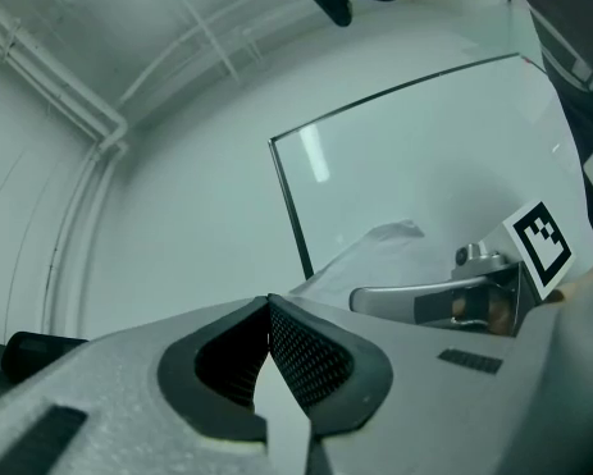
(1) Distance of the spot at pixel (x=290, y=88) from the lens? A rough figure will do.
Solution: 113 cm.
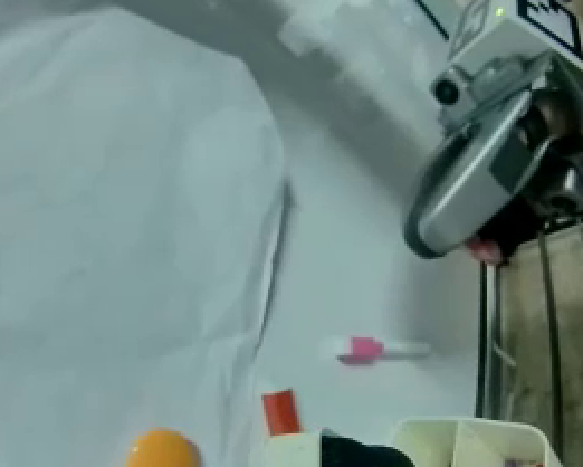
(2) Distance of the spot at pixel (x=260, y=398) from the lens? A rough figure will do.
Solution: 16 cm.
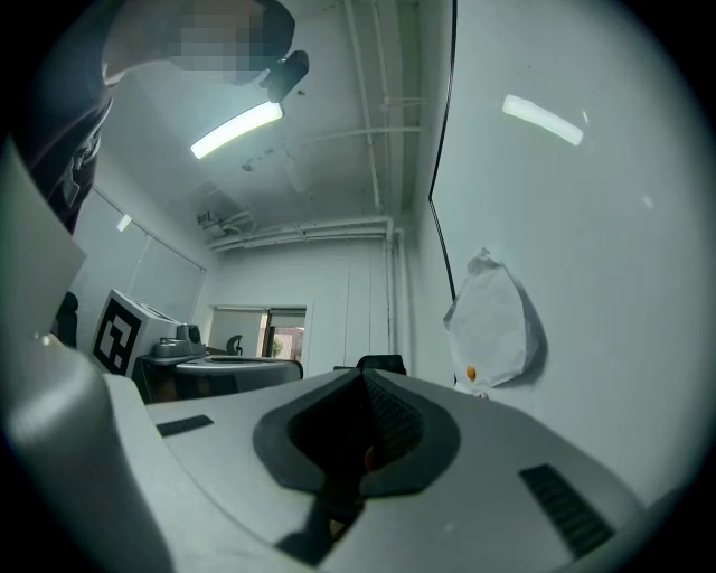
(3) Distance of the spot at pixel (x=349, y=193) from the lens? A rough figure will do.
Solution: 258 cm.
